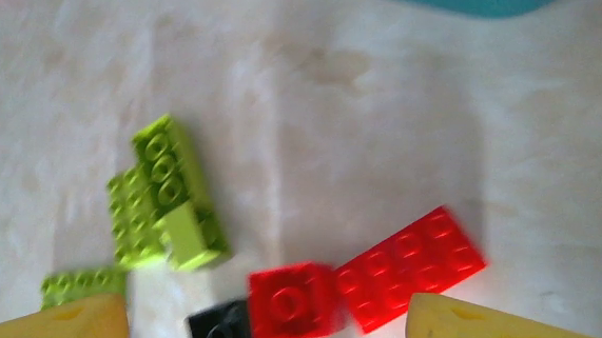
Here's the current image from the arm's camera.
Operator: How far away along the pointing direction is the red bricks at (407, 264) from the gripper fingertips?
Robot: I'd say 7.5 centimeters.
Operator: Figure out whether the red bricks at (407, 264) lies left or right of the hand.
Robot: Pretty sure it's right.
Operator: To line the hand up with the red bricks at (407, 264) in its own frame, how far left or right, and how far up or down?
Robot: The gripper should go 6.3 centimeters to the right and 4.9 centimeters down.
